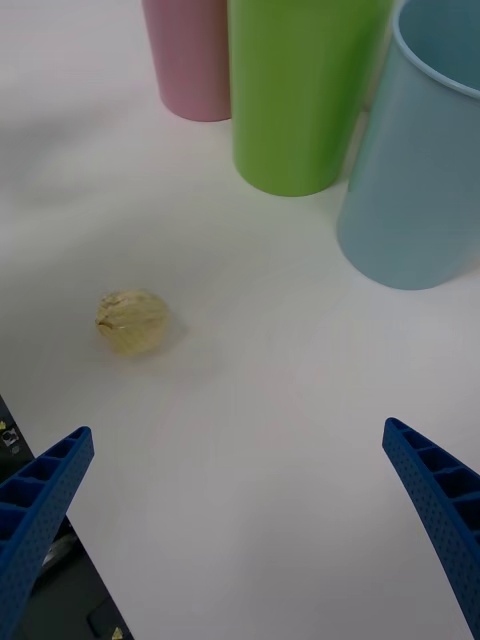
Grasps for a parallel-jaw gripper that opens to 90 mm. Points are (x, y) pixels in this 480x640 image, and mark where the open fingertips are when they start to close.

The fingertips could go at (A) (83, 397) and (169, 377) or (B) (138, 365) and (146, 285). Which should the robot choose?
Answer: B

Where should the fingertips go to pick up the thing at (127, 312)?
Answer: [[133, 366], [135, 286]]

